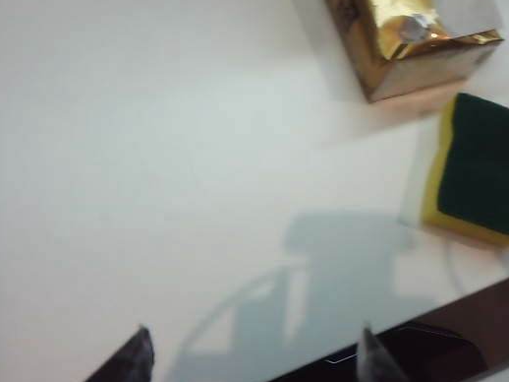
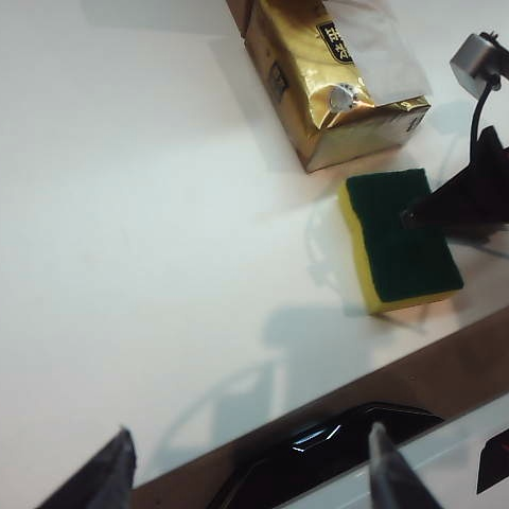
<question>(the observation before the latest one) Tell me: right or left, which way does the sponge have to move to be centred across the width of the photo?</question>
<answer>left</answer>
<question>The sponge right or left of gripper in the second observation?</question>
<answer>right</answer>
